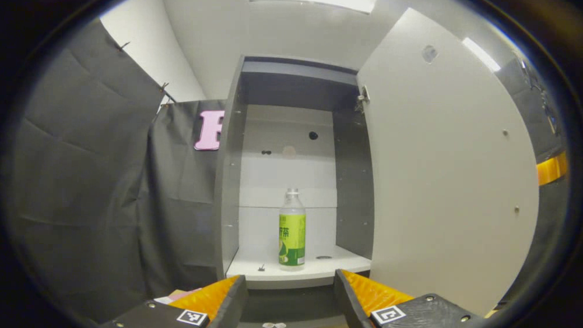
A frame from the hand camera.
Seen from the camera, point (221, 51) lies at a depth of two hundred two centimetres.
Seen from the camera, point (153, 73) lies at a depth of one hundred thirty-four centimetres.
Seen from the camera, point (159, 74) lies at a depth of one hundred forty-six centimetres.
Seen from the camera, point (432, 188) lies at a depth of twenty-four centimetres.
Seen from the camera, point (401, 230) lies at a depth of thirty centimetres.
